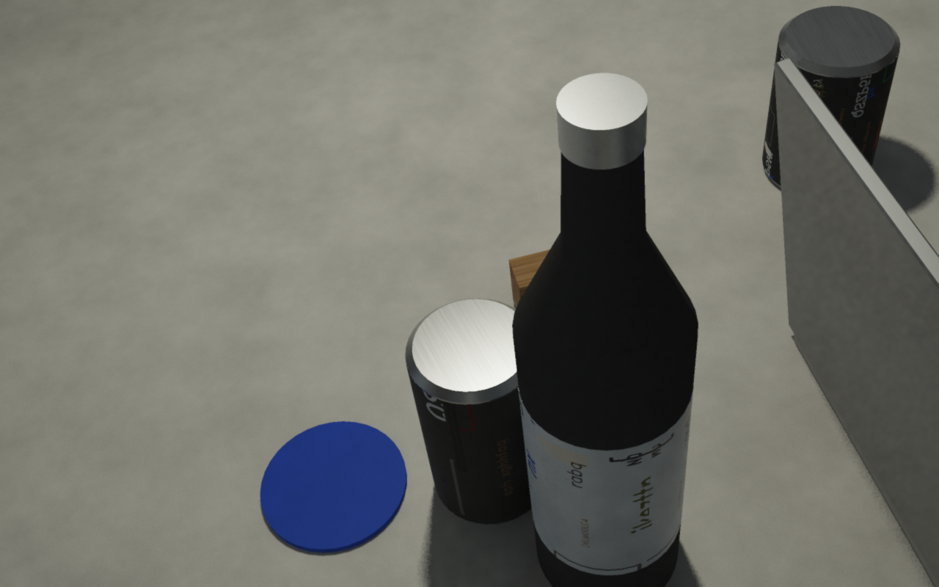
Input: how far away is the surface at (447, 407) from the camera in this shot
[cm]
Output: 50.8 centimetres
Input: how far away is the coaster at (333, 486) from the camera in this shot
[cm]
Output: 61.3 centimetres
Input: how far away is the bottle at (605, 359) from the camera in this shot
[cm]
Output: 40.5 centimetres
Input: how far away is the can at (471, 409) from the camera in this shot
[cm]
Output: 50.6 centimetres
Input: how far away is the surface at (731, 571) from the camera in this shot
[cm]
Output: 55.8 centimetres
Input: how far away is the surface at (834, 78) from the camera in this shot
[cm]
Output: 65.4 centimetres
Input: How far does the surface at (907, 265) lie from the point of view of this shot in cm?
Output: 42.3 centimetres
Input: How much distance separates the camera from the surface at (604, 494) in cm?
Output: 46.5 centimetres
